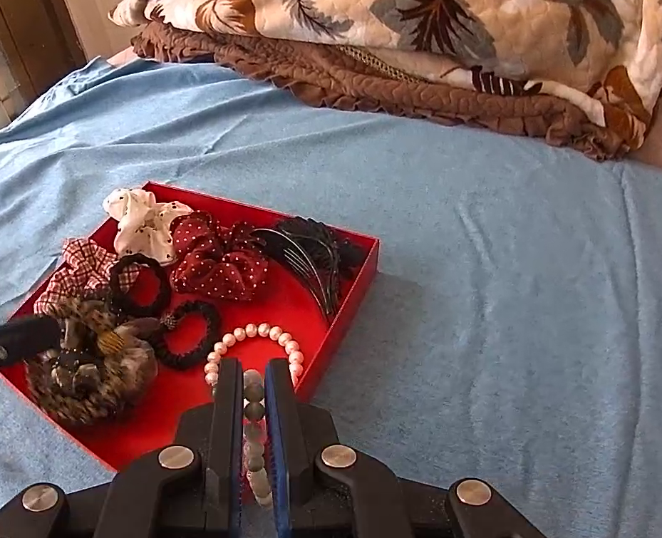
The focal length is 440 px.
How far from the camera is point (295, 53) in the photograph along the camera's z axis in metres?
0.557

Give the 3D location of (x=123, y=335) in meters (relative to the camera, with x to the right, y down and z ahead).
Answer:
(-0.140, 0.047, 0.273)

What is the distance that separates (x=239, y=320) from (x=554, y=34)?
438mm

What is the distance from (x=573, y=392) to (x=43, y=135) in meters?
0.764

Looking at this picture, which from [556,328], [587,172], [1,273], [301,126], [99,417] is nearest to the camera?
[99,417]

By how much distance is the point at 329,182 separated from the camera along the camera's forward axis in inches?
17.09

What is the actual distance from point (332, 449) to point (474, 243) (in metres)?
0.314

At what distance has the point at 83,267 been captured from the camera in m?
0.308

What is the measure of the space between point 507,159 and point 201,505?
469mm

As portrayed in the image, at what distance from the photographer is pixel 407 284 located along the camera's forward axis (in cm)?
34.3

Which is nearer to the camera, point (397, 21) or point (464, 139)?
point (397, 21)

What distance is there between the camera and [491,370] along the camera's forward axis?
0.942ft

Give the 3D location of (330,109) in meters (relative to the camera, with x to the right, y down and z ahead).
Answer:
(0.004, -0.208, 0.548)

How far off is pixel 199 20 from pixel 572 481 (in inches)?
26.71

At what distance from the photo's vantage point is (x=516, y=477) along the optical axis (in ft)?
0.767

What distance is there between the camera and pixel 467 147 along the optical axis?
18.54 inches

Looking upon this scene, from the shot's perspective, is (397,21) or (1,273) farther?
(397,21)

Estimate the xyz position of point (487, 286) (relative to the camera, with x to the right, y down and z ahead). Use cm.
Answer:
(12.6, 1.5, 33.5)

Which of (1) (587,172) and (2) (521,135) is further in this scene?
(2) (521,135)

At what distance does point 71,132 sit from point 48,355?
0.457 meters

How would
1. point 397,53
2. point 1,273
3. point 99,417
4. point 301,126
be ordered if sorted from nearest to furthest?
point 99,417 < point 1,273 < point 397,53 < point 301,126

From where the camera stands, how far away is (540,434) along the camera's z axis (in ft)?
0.824

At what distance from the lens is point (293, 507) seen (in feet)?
0.231
